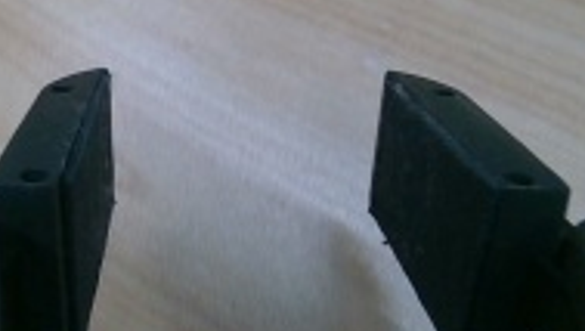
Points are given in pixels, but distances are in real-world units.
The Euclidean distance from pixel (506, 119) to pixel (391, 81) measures 2in.
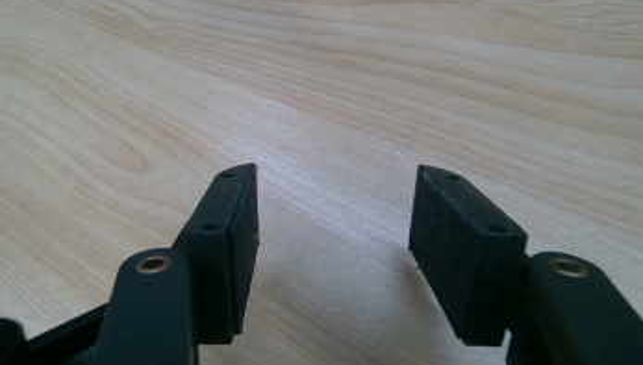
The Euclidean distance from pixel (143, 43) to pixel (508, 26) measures 6in.
